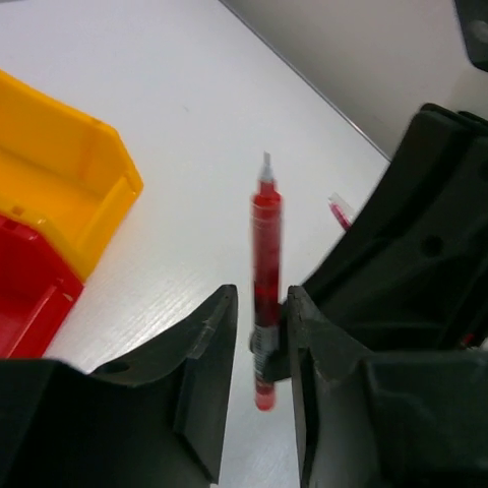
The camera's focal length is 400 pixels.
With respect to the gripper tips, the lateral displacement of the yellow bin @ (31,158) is nine inches left.
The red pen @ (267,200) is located two inches from the end effector's fingertips.
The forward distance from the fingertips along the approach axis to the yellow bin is eight inches.
